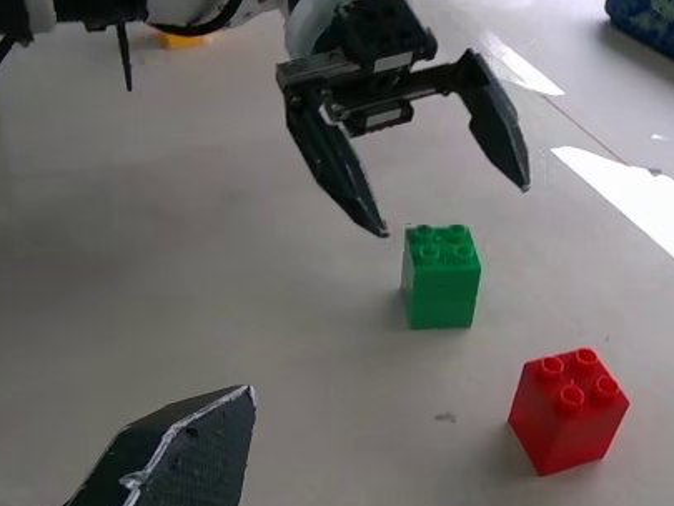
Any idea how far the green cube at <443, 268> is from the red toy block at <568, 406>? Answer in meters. 0.084m
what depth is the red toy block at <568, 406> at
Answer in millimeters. 225mm
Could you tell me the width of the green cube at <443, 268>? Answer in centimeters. 3.3cm
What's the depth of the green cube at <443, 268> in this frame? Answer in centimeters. 27.5cm
